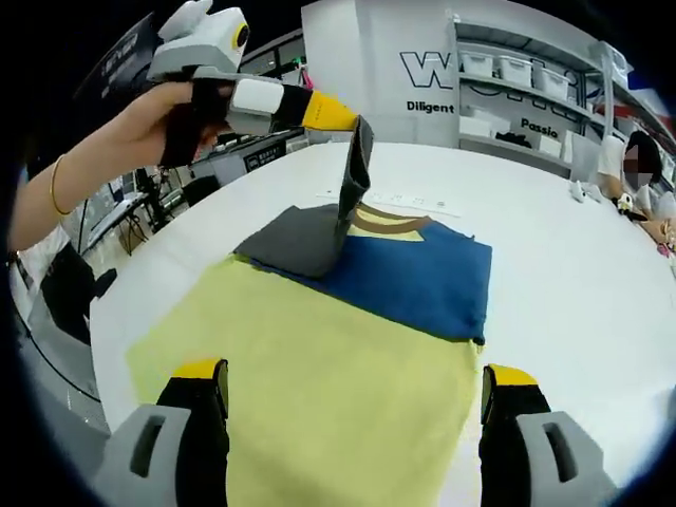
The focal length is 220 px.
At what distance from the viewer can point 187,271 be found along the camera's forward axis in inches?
11.84

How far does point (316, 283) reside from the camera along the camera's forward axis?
24.8 centimetres

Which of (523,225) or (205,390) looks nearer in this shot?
(205,390)

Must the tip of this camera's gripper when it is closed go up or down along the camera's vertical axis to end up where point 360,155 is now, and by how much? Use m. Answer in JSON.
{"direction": "up", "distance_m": 0.127}

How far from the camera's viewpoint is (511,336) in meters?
0.164

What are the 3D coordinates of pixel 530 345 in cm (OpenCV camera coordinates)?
(17.1, 7.7, 15.0)

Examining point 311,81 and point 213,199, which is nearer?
point 213,199

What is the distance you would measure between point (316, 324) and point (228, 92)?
0.207 meters

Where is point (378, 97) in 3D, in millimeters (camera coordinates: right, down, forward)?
(322, -1905, 2001)

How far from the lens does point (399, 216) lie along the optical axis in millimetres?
345

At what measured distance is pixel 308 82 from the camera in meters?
1.880

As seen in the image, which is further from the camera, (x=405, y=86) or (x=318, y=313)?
(x=405, y=86)

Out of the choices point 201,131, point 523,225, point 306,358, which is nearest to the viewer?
point 201,131

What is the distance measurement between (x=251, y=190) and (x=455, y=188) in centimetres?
52.3

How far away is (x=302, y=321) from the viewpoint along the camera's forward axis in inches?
8.33

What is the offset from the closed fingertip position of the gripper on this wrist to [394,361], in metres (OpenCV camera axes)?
(0.025, 0.024, 0.042)

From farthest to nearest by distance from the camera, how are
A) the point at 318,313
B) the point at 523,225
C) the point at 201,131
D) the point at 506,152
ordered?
the point at 506,152
the point at 523,225
the point at 318,313
the point at 201,131

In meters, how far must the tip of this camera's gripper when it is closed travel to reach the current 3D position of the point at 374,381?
0.048

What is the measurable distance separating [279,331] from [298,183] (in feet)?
1.441

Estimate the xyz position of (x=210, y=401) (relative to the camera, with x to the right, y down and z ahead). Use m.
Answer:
(-0.055, 0.054, 0.063)

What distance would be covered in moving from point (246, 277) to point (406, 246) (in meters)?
0.211

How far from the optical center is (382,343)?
7.23 inches

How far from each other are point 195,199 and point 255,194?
91.98 inches

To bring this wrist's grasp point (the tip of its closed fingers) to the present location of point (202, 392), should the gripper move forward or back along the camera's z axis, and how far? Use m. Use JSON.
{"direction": "back", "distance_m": 0.063}

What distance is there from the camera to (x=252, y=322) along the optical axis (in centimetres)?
21.5

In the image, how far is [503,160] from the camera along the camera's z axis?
2.121ft

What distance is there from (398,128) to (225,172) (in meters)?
1.918
